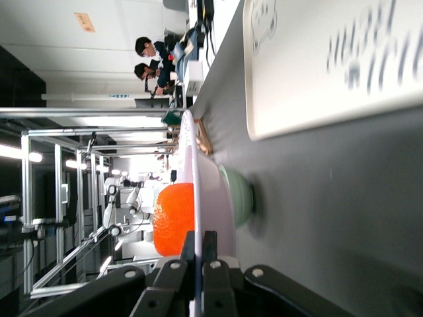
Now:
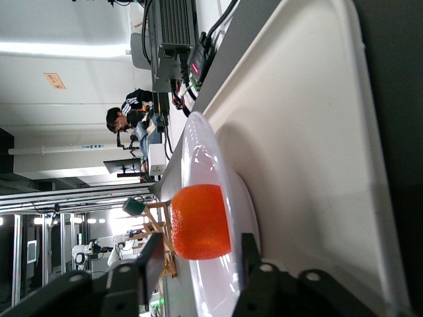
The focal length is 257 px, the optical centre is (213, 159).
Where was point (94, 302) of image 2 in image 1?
on the gripper
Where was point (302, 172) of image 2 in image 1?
out of view
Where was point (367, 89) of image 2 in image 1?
out of view
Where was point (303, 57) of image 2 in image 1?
out of view
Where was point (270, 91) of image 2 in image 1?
out of view
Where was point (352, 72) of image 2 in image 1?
out of view
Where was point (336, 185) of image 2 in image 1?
out of view
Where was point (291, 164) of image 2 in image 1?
out of view
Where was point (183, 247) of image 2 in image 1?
moved
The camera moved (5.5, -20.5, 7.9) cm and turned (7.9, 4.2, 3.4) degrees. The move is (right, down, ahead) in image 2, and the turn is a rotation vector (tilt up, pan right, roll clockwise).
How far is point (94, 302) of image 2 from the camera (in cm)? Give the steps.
Match in image 1: it moves with the camera, so can't triangulate
Depth ≈ 10.3 cm
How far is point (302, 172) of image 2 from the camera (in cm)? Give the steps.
Match in image 1: out of view, so can't triangulate
Depth ≈ 14.0 cm
